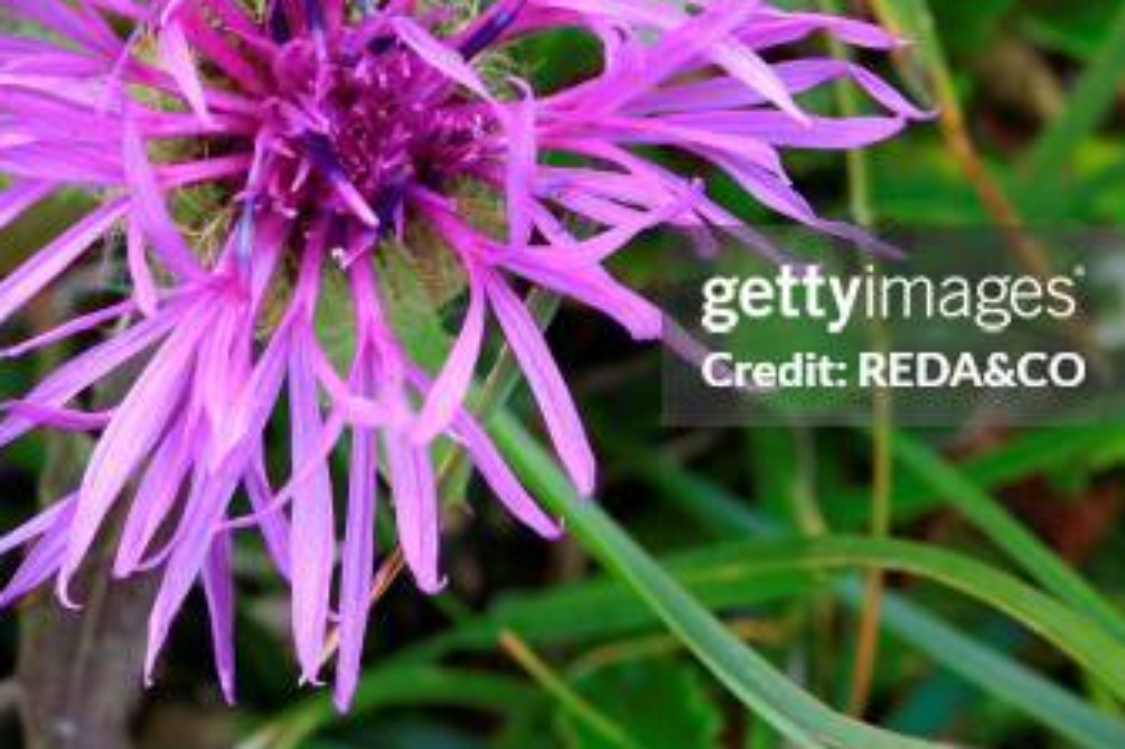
what is distance of the flower disc florets to the camera
Reply in plain English.
5.8 inches.
what is distance of the knapweed flower at (327,125) to the camera
Reply in plain English.
5.7 inches.
what is distance of the point at (313,132) to the camera
Reply in plain English.
5.7 inches.
